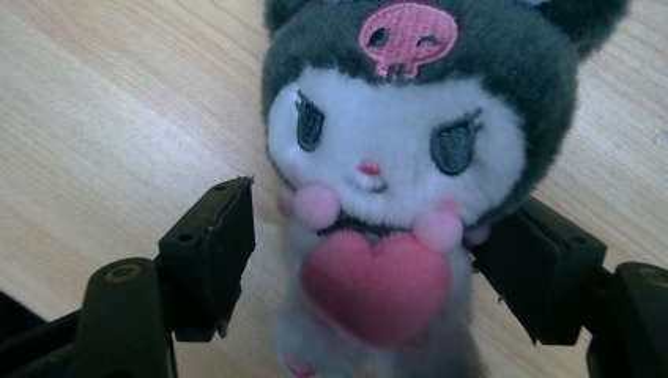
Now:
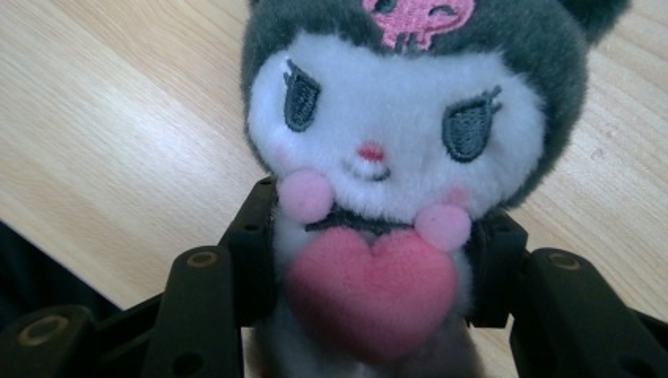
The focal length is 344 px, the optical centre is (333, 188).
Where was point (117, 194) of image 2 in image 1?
[70, 212]
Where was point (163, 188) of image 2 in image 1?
[123, 202]
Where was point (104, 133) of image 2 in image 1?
[49, 139]
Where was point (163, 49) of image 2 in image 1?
[110, 33]
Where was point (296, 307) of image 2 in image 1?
moved
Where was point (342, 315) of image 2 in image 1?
moved
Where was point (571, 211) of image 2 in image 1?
[626, 211]
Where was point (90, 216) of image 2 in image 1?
[40, 239]
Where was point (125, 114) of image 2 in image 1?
[71, 115]
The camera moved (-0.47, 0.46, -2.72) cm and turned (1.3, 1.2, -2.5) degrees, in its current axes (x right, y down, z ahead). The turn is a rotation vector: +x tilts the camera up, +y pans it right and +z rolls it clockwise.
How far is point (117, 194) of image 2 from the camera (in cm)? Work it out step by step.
Same point in image 1: (70, 212)
Lens distortion: small
Corrected for the turn = (70, 212) rotated by (-1.3, -1.2, 2.5) degrees = (57, 208)
Disparity in x = 57 - 117 = -60 px
Pixels from centre = 57 - 333 = -276 px
Depth = (focal length * move right - pixels from centre * move ahead) / disparity = (344 * (-0.47) - (-276) * (-2.72)) / (-60) = (-161.68 - 750.72) / (-60) = -912.4 / (-60) = 15.2 cm
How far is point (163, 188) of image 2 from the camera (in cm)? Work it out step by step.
Same point in image 1: (123, 202)
Lens distortion: small
Corrected for the turn = (123, 202) rotated by (-1.3, -1.2, 2.5) degrees = (112, 201)
Disparity in x = 112 - 163 = -51 px
Pixels from centre = 112 - 333 = -221 px
Depth = (focal length * move right - pixels from centre * move ahead) / disparity = (344 * (-0.47) - (-221) * (-2.72)) / (-51) = (-161.68 - 601.12) / (-51) = -762.8 / (-51) = 15.0 cm
